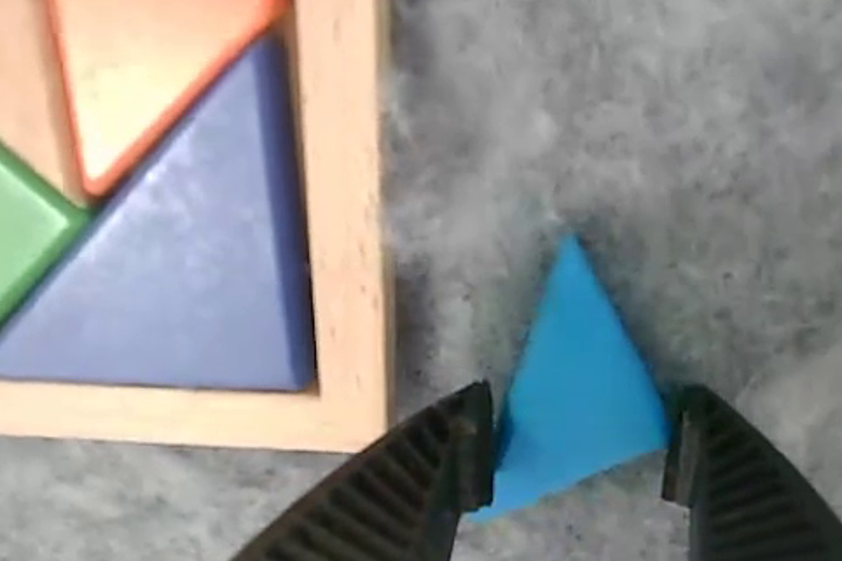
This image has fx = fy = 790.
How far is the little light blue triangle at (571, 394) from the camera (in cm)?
12.3
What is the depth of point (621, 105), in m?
0.11
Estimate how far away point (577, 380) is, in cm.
12.1
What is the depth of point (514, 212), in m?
0.12
